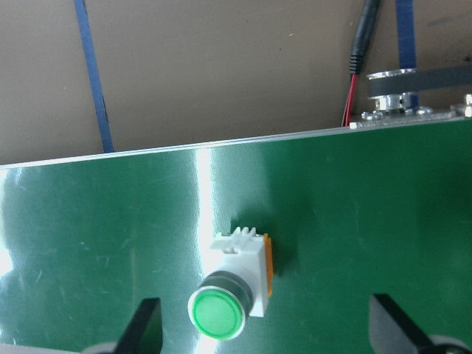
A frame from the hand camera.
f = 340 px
Input: To pick up the button, how wide is it across?
Output: about 3.7 cm
Input: I'd like the distance from the camera to the button.
Output: about 17.2 cm
Input: How big is the button along its longest side?
Output: about 6.1 cm
